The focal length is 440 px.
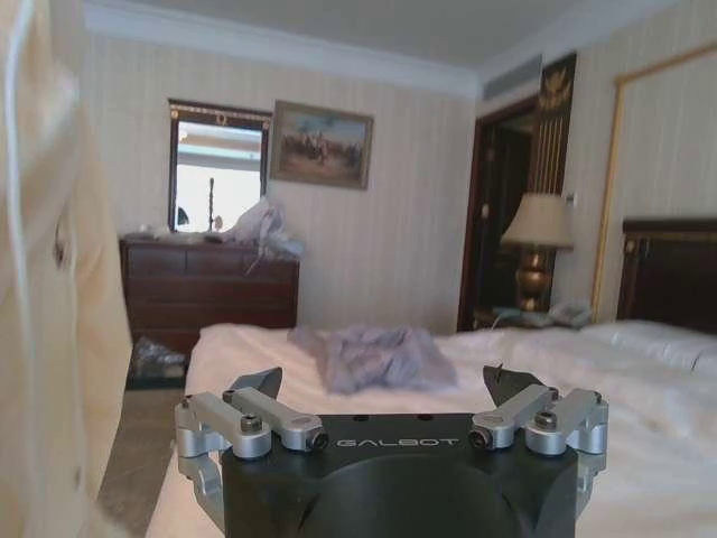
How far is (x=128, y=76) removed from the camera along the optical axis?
10.111 feet

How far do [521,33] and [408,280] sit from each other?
2.065 m

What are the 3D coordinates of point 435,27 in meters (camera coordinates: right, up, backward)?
(0.523, 1.753, -3.090)

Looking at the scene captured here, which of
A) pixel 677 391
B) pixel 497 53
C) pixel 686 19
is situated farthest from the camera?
pixel 497 53

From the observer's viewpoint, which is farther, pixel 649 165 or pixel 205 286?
pixel 205 286

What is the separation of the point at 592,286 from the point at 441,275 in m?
1.535

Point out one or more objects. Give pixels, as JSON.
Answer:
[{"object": "cream clothes", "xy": [45, 281]}]

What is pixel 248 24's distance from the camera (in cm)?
320.3

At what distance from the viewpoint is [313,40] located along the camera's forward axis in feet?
11.200

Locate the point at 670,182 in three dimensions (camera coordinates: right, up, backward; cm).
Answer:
(152.7, 46.3, -215.9)

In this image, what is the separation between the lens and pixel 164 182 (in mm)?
3226

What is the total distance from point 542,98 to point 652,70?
2.656 feet

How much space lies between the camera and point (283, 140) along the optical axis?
343.9cm

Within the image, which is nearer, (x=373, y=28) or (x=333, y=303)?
(x=373, y=28)

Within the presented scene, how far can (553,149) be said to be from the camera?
9.573 ft

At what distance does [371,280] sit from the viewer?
3.794 m

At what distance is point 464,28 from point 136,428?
10.575 ft

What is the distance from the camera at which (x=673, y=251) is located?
207.4cm
